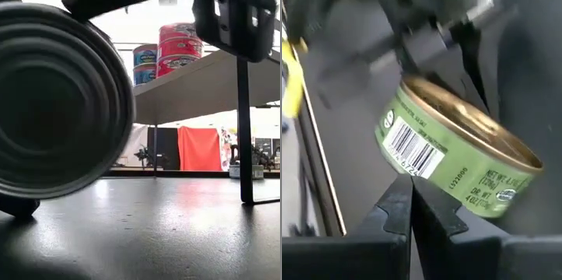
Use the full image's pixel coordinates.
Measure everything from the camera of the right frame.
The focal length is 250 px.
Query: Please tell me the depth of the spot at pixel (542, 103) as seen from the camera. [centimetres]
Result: From the viewpoint of this photo, the spot at pixel (542, 103) is 20.6cm away.
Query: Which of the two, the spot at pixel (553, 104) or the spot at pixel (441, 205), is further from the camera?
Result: Of the spot at pixel (553, 104) and the spot at pixel (441, 205), the camera is farther from the spot at pixel (553, 104).
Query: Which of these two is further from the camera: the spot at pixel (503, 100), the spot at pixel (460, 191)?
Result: In terms of distance to the camera, between the spot at pixel (503, 100) and the spot at pixel (460, 191) the larger belongs to the spot at pixel (503, 100).
